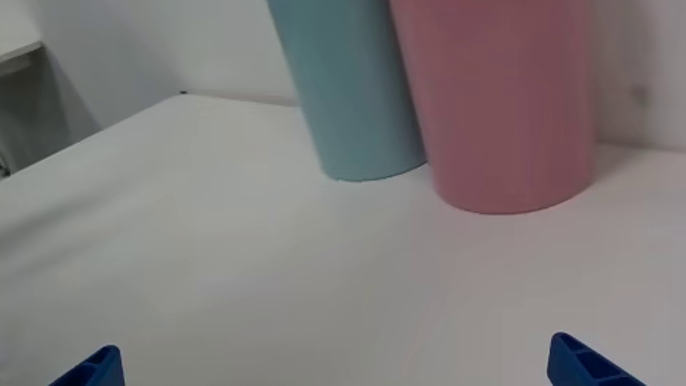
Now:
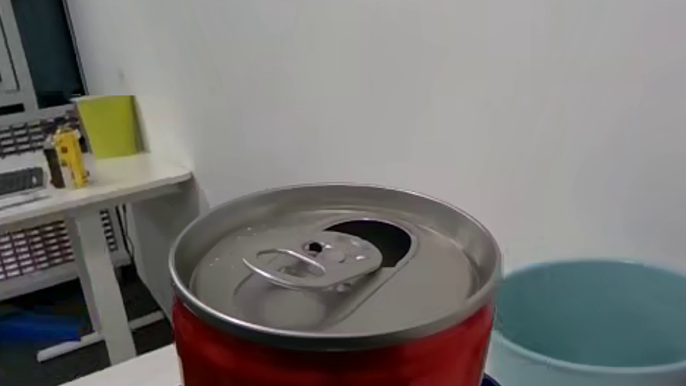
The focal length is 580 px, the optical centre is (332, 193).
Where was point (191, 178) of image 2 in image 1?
[41, 47]
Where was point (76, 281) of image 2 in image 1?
out of view
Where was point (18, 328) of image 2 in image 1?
out of view
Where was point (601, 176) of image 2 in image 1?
out of view
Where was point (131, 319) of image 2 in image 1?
hidden
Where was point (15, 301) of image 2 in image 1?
out of view
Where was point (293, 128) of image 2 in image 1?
out of view
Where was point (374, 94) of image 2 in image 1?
out of view
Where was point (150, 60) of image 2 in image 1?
out of view
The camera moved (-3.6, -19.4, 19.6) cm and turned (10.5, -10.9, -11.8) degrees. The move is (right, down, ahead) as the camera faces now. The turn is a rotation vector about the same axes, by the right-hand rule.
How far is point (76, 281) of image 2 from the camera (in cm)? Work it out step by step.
Same point in image 1: out of view, so can't triangulate
Depth by eye ≈ 344.8 cm
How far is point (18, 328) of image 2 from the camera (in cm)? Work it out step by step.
Same point in image 1: out of view, so can't triangulate
Depth by eye ≈ 293.1 cm
